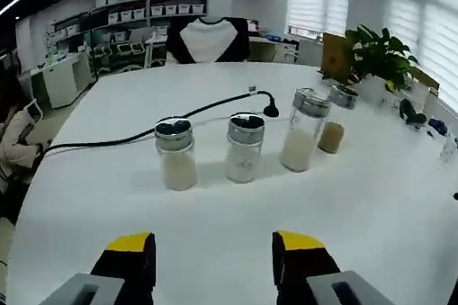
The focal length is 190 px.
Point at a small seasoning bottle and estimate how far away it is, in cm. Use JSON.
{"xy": [310, 110], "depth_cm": 21.6}
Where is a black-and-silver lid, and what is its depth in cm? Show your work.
Location: (246, 126)
Endpoints: (229, 128), (264, 128)
Apparent span = 264 - 229 = 35 px
Real span ≈ 4.1 cm
Depth = focal length * real span / apparent span = 190 * 4.1 / 35 = 22.3 cm
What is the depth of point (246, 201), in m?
0.235
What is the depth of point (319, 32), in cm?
241.6
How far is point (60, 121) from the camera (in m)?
1.959
